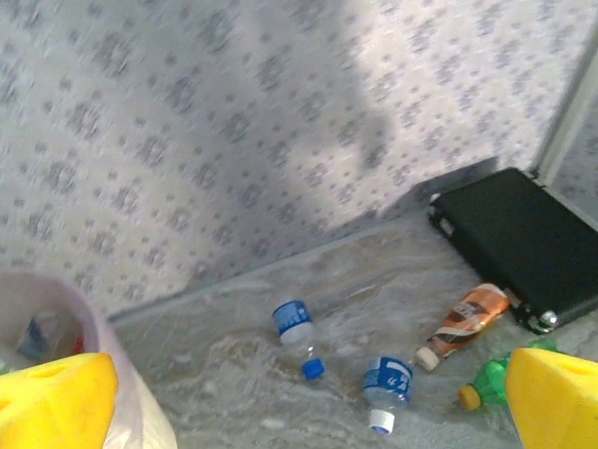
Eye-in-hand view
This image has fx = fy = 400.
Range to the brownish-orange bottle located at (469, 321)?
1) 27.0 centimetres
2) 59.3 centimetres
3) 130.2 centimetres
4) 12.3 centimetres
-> 2
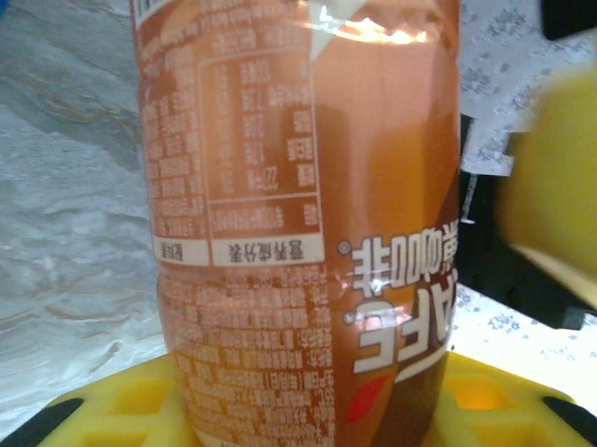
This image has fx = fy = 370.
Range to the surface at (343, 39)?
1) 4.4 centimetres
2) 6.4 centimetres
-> 1
